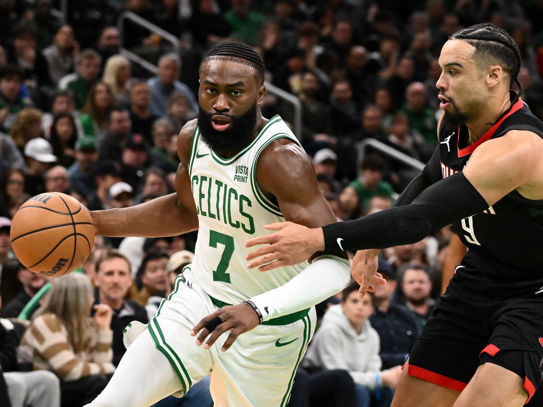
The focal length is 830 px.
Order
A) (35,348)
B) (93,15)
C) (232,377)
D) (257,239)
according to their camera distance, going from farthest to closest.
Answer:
(93,15) → (35,348) → (232,377) → (257,239)

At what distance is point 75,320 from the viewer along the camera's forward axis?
6.28m

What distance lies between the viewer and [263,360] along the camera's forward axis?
402 centimetres

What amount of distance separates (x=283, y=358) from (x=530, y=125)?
1.61 m

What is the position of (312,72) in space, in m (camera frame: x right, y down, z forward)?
(0.61, -1.96, 12.36)

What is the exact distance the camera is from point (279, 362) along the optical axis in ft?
13.3

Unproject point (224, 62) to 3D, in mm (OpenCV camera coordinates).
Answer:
(-227, -684, 4026)

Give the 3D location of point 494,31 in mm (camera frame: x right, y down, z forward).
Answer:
(1013, -781, 3757)

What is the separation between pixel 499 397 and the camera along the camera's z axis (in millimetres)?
3447

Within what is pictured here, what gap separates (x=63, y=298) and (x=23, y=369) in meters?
0.60

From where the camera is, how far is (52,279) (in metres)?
7.17

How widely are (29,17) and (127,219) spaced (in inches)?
321

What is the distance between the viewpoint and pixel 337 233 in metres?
3.34

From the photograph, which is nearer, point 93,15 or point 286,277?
point 286,277

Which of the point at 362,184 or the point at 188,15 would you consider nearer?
the point at 362,184

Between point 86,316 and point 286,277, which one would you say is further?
point 86,316

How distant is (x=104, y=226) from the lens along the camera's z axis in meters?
4.46

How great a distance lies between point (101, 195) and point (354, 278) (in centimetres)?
517

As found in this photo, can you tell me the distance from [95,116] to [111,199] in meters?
2.04

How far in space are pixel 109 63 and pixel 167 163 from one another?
80.3 inches

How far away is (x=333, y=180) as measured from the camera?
10.2 metres

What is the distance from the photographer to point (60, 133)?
9793mm

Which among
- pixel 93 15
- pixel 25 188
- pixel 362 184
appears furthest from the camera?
pixel 93 15
